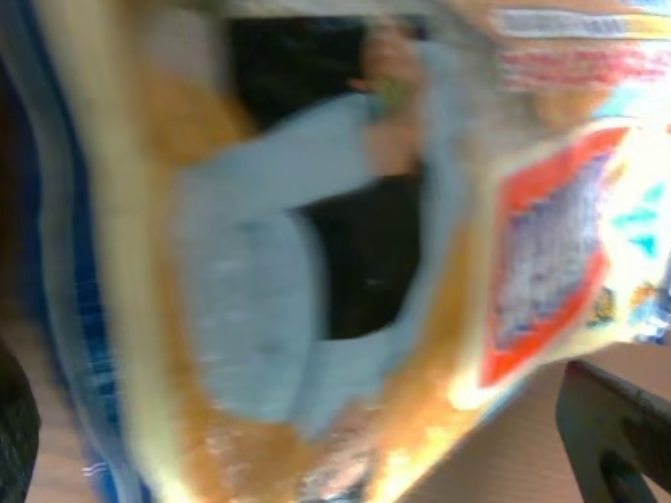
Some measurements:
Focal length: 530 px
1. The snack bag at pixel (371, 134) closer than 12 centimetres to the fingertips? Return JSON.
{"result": true}
